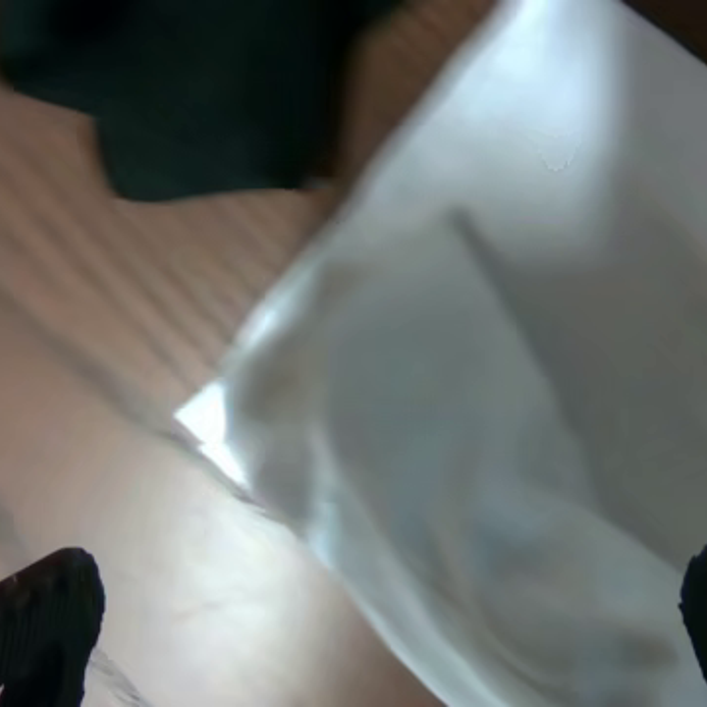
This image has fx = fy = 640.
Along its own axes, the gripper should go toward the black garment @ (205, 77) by 3 cm left and 7 cm up.
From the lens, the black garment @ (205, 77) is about 11 cm away.
